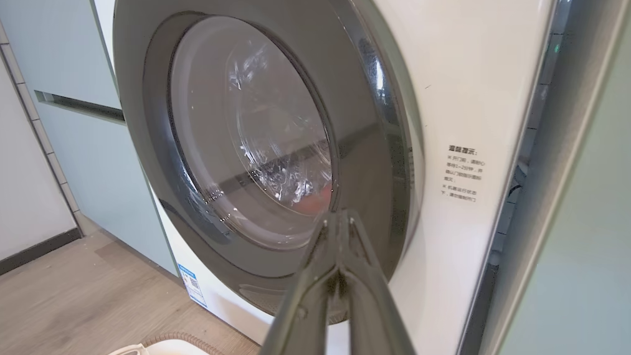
What's the depth of the spot at [196, 24] in this frame? Measure in centimetres. Answer in a sentence.
Its depth is about 36.1 centimetres.
What's the z-distance of the spot at [113, 262] from the camera? Measure in centimetres. Tell me briefly.
About 101.4 centimetres from the camera.
whether the spot at [50, 237] is farther from the viewer than the spot at [242, 334]
Yes
Give an estimate of the distance between the spot at [50, 237] and the spot at [113, 262]. Measure in centimetres. Answer in a sentence.
That's roughly 28.4 centimetres.
Tell me how far it is between the spot at [27, 312] and the spot at [306, 211]. Measure in centimetres. Answer in a sentence.
They're about 92.9 centimetres apart.
Which of the spot at [27, 312] or the spot at [306, 211] is the shorter distance from the camera? Answer in a sentence.
The closer one is the spot at [306, 211].
Distance from the spot at [575, 244] to the spot at [242, 334]? Measure in centimetres. Tell me briefly.
Straight line: 69.3 centimetres.
